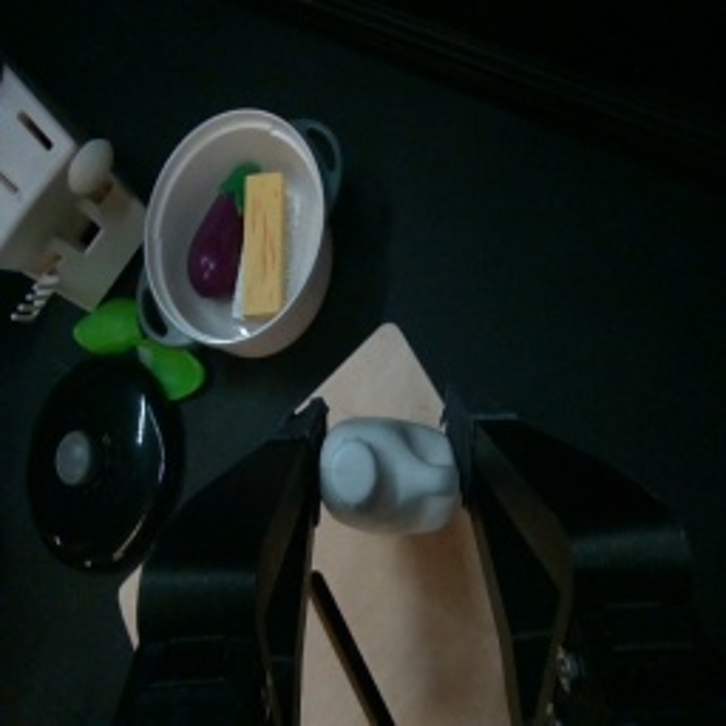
Compute the depth of the black lid located at (100, 469) in camera coordinates.
A. 11.1 inches
B. 6.0 inches
-> A. 11.1 inches
Estimate the real-world distance between the black lid located at (100, 469) and the point at (355, 32).
A. 17.5 inches
B. 26.9 inches
C. 11.4 inches
-> C. 11.4 inches
From where the camera is, is the point at (72, 313) the more distant one compared to the point at (608, 282)?
A. Yes
B. No
-> A. Yes
Compute the depth of the point at (435, 77) in camera coordinates.
A. 12.3 inches
B. 19.3 inches
C. 30.4 inches
-> A. 12.3 inches
